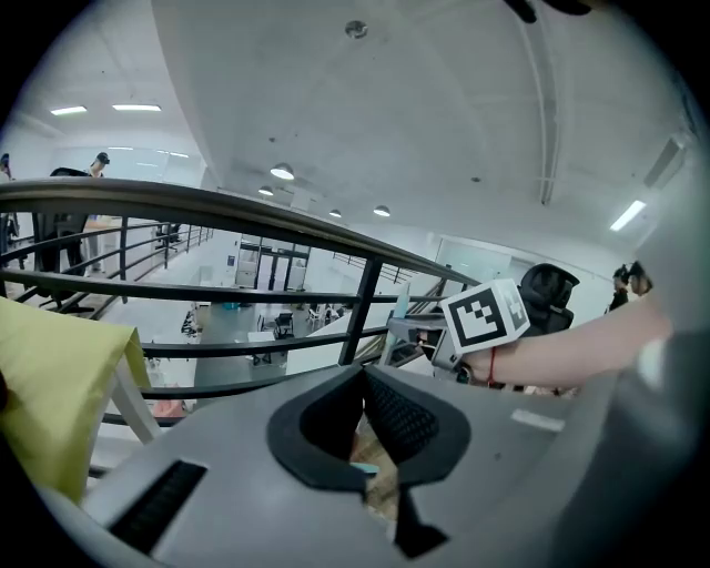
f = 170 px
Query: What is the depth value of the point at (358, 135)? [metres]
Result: 2.840 metres
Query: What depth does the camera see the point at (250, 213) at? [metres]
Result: 0.327 metres
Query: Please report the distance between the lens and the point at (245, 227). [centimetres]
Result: 33.6 centimetres
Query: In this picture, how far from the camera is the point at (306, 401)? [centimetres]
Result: 6.2 centimetres
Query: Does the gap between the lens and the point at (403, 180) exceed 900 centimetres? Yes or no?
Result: no
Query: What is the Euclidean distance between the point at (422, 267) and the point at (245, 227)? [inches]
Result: 31.2 inches
